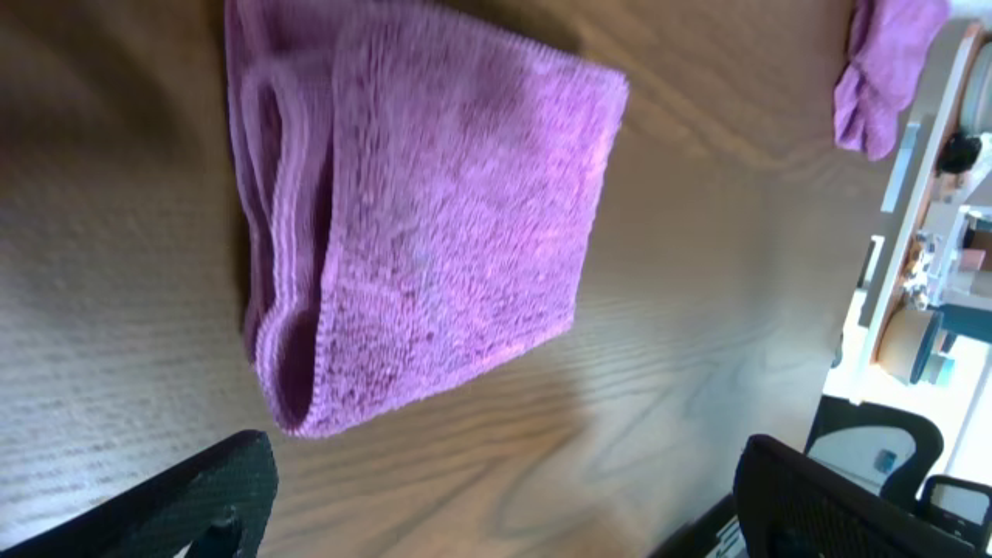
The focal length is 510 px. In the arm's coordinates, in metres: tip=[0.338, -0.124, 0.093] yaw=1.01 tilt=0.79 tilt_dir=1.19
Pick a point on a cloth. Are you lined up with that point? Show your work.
Cloth: pixel (425, 129)
Spot straight below the gripper: (353, 361)
Offset right in the picture ≈ 0.023 m
Offset up in the picture ≈ 0.057 m
Picture right, in the arm's axes = (cos(yaw), sin(yaw)) = (cos(1.01), sin(1.01)) = (0.532, 0.847)
Picture up, in the arm's axes = (-sin(yaw), cos(yaw)) = (-0.847, 0.532)
Move = offset right × picture right + offset up × picture up = 0.023 × (0.532, 0.847) + 0.057 × (-0.847, 0.532) = (-0.036, 0.050) m
New position = tip + move = (0.338, -0.124) + (-0.036, 0.050) = (0.302, -0.074) m
Length of the move = √((-0.036)² + 0.050²) = 0.062 m
Lined up (within 0.02 m)? 0.062 ≥ 0.02, so no
